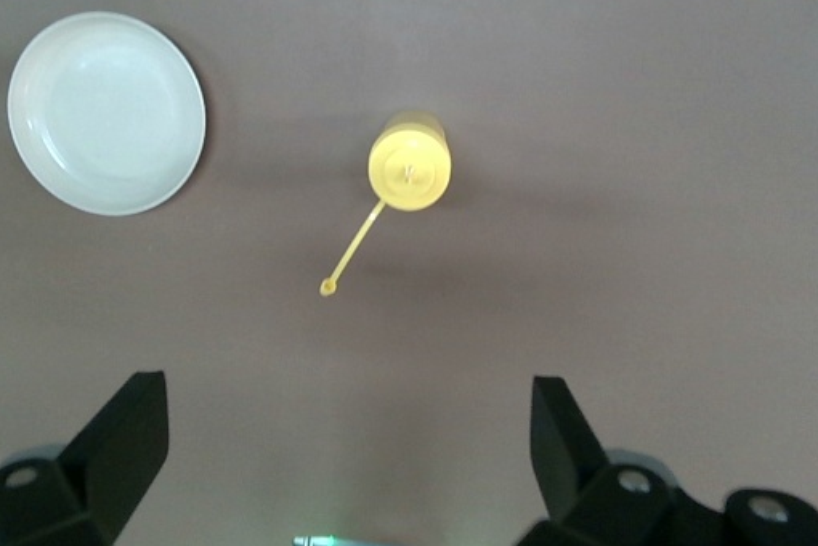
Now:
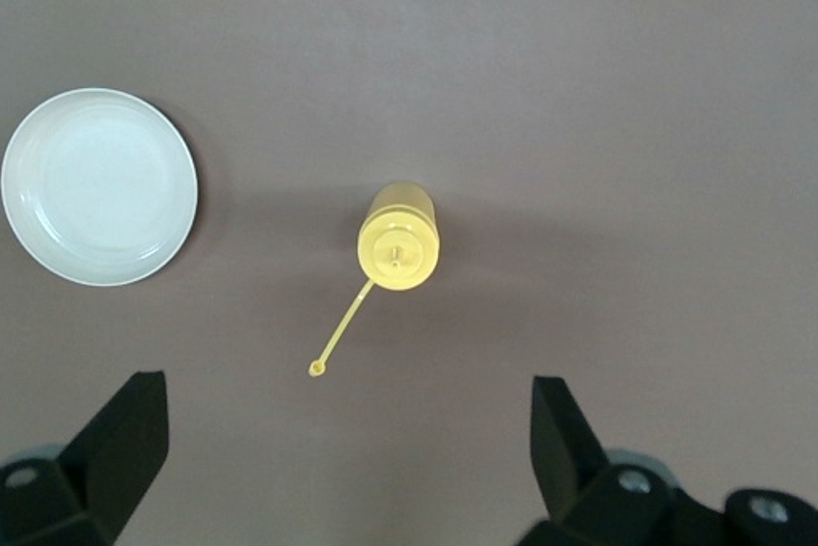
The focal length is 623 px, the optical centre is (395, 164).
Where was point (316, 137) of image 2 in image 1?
[325, 63]
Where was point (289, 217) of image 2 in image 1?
[298, 145]
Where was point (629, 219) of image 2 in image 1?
[643, 148]
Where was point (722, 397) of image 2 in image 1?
[732, 327]
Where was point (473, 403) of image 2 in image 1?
[483, 332]
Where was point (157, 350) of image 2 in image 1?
[169, 279]
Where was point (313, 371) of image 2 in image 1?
[324, 290]
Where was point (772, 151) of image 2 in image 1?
[793, 79]
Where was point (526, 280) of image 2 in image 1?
[538, 209]
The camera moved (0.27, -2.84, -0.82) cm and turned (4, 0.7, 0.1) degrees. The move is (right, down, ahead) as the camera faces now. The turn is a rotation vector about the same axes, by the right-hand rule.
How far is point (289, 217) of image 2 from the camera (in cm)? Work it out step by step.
Match in image 1: (298, 145)
Lens distortion: small
Without the rotation = (298, 145) rotated by (-4, -0.7, -0.1) degrees = (290, 189)
Disparity in y = 189 - 217 = -28 px
Pixels from centre = 189 - 164 = 25 px
Depth = (focal length * move down - pixels from centre * move ahead) / disparity = (623 * (-2.84) - 25 * (-0.82)) / (-28) = (-1769.32 - (-20.5)) / (-28) = -1748.82 / (-28) = 62.5 cm
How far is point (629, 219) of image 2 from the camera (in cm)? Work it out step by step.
Match in image 1: (643, 148)
Lens distortion: small
Without the rotation = (643, 148) rotated by (-4, -0.7, -0.1) degrees = (634, 191)
Disparity in y = 191 - 219 = -28 px
Pixels from centre = 191 - 164 = 27 px
Depth = (focal length * move down - pixels from centre * move ahead) / disparity = (623 * (-2.84) - 27 * (-0.82)) / (-28) = (-1769.32 - (-22.14)) / (-28) = -1747.18 / (-28) = 62.4 cm
